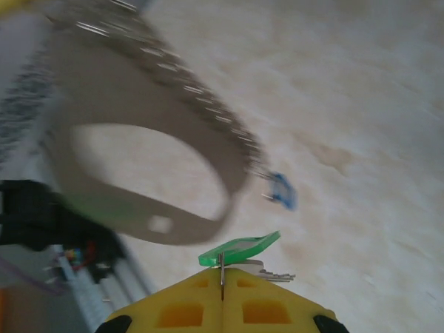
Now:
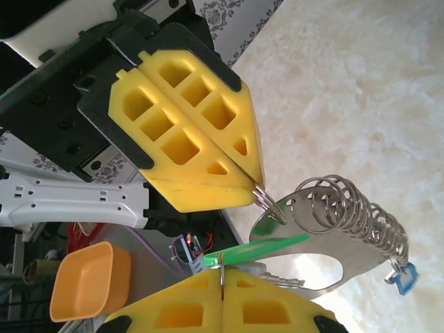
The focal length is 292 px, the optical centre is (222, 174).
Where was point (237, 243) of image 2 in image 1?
[120, 245]
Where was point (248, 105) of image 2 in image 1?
moved
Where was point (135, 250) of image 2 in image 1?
[6, 284]
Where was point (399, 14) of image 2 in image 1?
[247, 5]
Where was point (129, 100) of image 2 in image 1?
out of view
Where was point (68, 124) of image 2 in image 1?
moved
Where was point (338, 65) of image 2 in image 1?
[202, 53]
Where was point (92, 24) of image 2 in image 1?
out of view
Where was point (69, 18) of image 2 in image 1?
out of view
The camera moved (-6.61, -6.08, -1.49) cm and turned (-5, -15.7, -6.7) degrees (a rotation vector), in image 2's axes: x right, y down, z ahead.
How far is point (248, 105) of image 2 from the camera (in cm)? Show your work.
In image 1: it moved, so can't triangulate
Depth by eye ≈ 10.7 cm
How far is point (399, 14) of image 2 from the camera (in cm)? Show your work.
In image 1: (247, 5)
Lens distortion: small
Without the rotation = (247, 5) rotated by (5, 15.7, 6.7) degrees = (361, -36)
Disparity in y = -36 - 14 = -50 px
Pixels from centre = -36 - 174 = -210 px
Depth = (focal length · move down - pixels from centre · move ahead) / disparity = (292 · (-6.08) - (-210) · (-1.49)) / (-50) = (-1775.36 - 312.9) / (-50) = -2088.26 / (-50) = 41.8 cm
